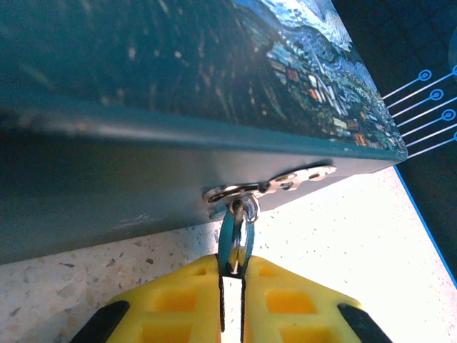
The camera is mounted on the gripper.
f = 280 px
(1) Robot, is the Starry Night box seen at 143,107 under 4 cm from your finger tips? Format: JSON
Solution: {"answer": false}
(2) Estimate the sideways and vertical offset of the metal hasp seen at 268,187 from the gripper's line of sight. I need it in centimeters. Format: JSON Use signs: + is right and down.
Solution: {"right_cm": 1, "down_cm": -3}
(3) Should the arm shift up or down, in the image from its camera, to be aimed at the small blue-teal padlock seen at 235,242? Format: JSON
Solution: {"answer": "up"}
